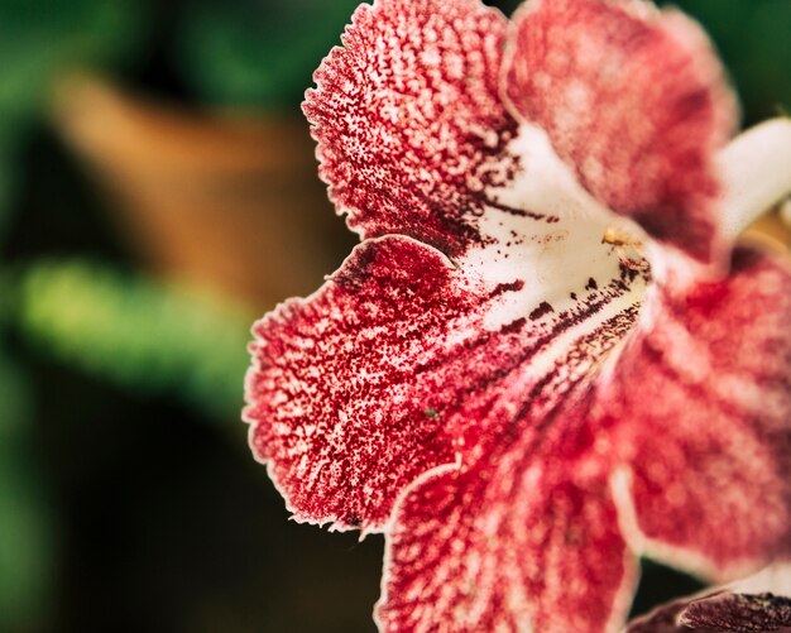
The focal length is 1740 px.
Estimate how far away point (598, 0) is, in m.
0.101
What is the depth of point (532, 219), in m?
0.113
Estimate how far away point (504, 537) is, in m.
0.109
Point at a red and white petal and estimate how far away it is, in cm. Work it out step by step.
Position in the image: (408, 373)
Edge pixels: (253, 437), (640, 278)
Apparent size = √((640 − 253)² + (437 − 278)²) = 418 px
True size ≈ 2.7 cm
Depth = focal length × true size / apparent size = 1740 × 2.7 / 418 = 11.2 cm
